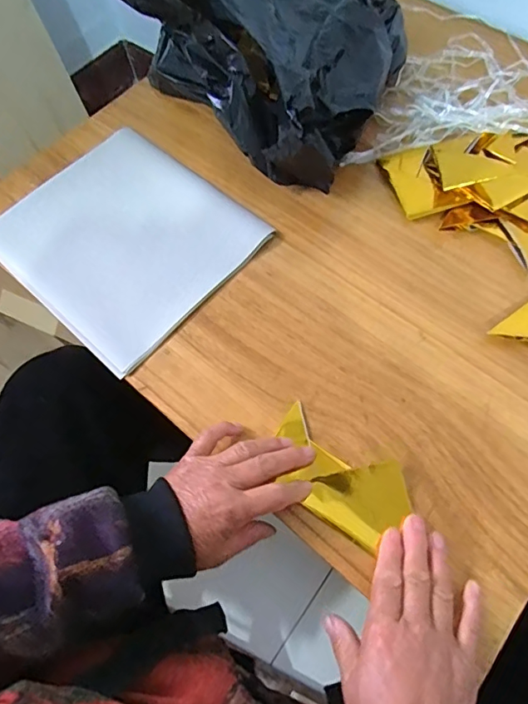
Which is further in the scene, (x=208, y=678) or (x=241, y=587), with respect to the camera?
(x=241, y=587)

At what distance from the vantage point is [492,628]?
0.364 metres

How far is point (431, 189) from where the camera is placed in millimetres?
525

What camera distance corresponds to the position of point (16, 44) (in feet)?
2.868

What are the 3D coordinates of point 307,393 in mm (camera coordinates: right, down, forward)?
(40, 37, 448)

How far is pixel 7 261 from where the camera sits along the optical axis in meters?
0.514

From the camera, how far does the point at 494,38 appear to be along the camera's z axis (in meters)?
0.624

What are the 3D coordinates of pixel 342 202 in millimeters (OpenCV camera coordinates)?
(86, -165, 528)

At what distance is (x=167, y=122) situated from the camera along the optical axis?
60.4 cm

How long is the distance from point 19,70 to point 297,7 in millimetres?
605

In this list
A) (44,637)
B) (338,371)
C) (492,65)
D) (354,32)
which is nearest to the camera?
(44,637)

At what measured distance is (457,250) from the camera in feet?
1.636

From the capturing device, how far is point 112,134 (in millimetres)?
582

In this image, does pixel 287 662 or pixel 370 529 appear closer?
pixel 370 529

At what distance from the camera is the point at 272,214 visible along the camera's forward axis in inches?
20.91

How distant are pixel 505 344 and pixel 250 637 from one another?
591 millimetres

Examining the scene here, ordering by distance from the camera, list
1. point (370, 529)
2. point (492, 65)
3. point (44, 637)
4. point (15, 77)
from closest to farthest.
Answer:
point (44, 637), point (370, 529), point (492, 65), point (15, 77)

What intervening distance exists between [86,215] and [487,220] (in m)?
0.430

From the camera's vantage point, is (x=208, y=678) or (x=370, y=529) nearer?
(x=208, y=678)

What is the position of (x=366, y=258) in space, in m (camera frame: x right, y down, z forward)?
(0.106, -0.097, 0.498)

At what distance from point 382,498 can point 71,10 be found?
1.205 meters

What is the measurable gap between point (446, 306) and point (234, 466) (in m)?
0.256

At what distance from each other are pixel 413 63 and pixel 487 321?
0.370 metres
